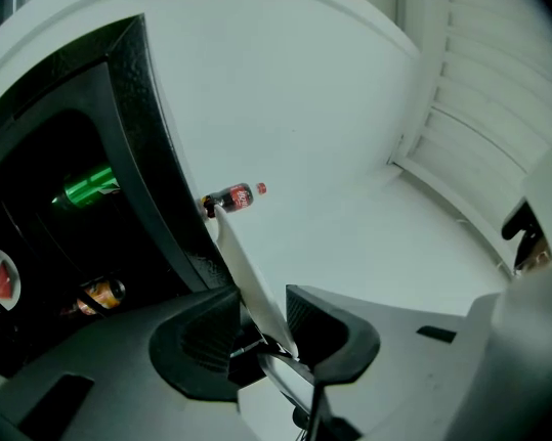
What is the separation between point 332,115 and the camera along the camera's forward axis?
536 millimetres

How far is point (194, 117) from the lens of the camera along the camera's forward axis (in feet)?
1.019

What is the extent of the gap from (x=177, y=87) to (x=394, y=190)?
143.9cm

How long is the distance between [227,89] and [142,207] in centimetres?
41.3

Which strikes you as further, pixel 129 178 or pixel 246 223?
pixel 246 223

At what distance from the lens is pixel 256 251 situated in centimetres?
70.6

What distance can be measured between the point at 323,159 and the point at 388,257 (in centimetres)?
63.3

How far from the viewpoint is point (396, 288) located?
25.78 inches

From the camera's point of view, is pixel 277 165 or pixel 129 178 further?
pixel 277 165

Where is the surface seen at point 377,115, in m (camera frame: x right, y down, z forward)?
(0.583, -0.580, 0.684)

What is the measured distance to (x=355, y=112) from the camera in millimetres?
590

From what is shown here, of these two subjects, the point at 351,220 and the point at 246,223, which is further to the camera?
the point at 351,220

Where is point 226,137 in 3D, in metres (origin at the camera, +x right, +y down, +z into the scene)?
(-0.139, -0.239, 0.394)

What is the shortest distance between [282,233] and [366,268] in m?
0.456

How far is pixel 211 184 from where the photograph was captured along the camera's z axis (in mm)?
458

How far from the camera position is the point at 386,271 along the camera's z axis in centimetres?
70.3

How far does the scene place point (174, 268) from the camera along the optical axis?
0.298 ft
